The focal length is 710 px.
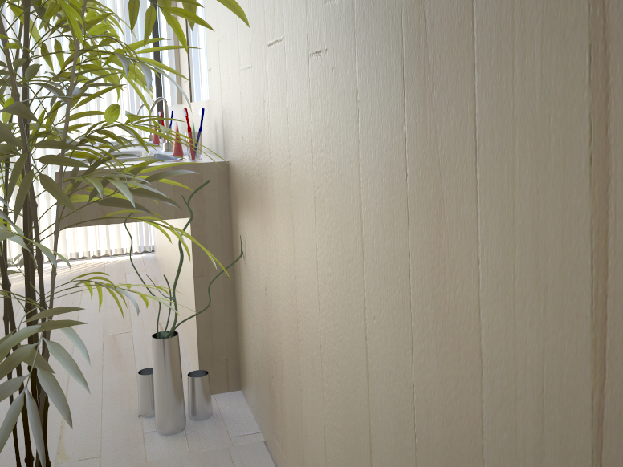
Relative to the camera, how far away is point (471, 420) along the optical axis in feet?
2.66

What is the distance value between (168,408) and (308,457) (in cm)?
68

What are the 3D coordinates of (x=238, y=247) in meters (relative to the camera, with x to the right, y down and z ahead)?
(-0.23, 0.04, 2.27)

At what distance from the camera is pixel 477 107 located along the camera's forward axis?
0.72m

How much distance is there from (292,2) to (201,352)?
1360mm

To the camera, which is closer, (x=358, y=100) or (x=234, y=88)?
(x=358, y=100)

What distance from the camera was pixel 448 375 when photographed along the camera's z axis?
2.81 ft

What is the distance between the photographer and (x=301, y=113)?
139 cm

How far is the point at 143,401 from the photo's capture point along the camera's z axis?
227 centimetres

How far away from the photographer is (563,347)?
62 centimetres

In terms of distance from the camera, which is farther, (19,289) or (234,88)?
(19,289)

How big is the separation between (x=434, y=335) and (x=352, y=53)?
0.45m

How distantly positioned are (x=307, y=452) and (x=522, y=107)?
1131 millimetres

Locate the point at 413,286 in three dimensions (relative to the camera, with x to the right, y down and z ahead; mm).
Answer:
(133, 69, 933)

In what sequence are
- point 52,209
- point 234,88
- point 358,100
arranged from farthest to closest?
point 52,209 → point 234,88 → point 358,100

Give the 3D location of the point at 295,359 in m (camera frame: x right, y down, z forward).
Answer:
(-0.03, 0.28, 1.62)

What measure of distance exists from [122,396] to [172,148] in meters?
0.95

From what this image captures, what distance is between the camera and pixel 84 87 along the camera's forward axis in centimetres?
112

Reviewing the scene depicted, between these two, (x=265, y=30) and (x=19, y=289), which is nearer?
(x=265, y=30)

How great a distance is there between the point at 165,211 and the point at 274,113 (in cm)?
80

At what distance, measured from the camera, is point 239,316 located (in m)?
2.35

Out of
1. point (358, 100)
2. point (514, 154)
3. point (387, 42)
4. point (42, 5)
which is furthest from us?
point (42, 5)

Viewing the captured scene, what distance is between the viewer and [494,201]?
2.33 ft
